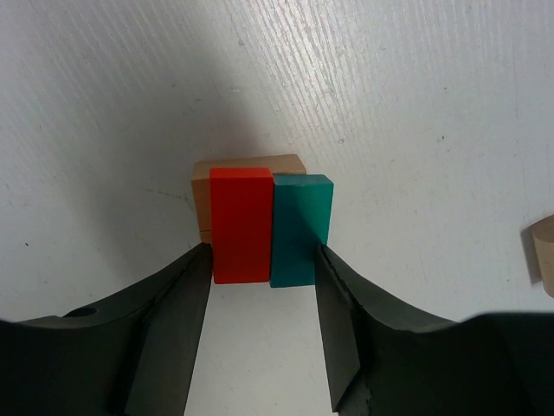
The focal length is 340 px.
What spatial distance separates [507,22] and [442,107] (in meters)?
0.04

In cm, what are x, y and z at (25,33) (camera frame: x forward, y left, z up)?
(13.4, 10.0, 7.1)

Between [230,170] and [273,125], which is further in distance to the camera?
[273,125]

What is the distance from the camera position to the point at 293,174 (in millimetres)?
148

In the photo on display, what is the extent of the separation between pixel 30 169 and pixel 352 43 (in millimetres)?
158

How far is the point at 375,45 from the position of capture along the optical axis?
0.15m

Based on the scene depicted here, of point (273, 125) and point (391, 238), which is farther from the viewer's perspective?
point (391, 238)

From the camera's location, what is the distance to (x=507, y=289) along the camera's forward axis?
0.23 metres

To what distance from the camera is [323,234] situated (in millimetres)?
147

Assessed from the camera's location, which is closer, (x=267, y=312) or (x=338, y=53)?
(x=338, y=53)

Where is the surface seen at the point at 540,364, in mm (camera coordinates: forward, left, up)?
(31, -24, -14)

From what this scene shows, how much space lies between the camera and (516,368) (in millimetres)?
32

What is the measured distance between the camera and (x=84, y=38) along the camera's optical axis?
0.14 meters

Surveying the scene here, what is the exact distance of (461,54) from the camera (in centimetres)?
15.8

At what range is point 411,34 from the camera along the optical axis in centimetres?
15.1

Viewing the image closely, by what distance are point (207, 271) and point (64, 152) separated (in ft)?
0.29

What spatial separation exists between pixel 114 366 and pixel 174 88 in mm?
121

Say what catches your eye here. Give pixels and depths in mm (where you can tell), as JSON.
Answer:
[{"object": "tan cube", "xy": [251, 164]}, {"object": "wood block tower", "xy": [260, 221], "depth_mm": 141}, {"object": "red block", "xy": [241, 225], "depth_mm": 141}]
